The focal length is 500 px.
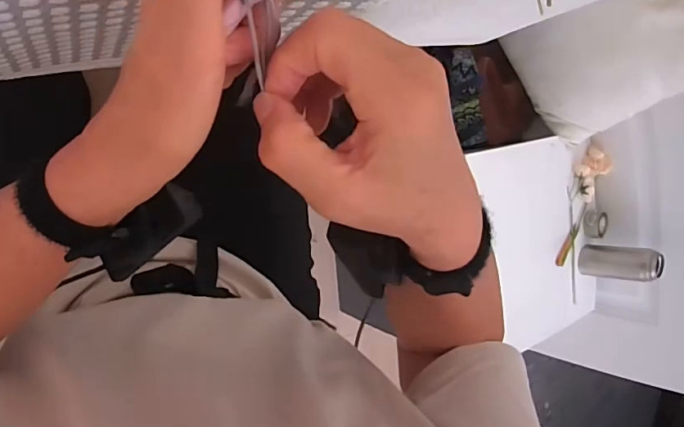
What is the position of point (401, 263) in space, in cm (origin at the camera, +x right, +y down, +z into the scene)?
(3.8, 3.1, 31.1)

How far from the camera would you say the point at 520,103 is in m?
1.11

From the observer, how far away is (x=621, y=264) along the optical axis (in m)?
0.93

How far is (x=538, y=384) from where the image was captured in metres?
2.21

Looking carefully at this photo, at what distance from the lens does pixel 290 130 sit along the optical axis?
21.1cm

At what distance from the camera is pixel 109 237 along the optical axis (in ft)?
0.79

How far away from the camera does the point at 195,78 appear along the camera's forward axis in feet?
0.61

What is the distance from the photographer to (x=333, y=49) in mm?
198

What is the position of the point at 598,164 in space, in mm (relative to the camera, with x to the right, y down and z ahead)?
(586, -81, 1021)

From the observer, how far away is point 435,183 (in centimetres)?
23.2

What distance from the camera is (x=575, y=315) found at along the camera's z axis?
1.07 m

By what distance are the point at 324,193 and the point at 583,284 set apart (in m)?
1.04

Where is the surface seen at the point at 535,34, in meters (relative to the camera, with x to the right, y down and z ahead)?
(0.386, -0.313, 0.866)
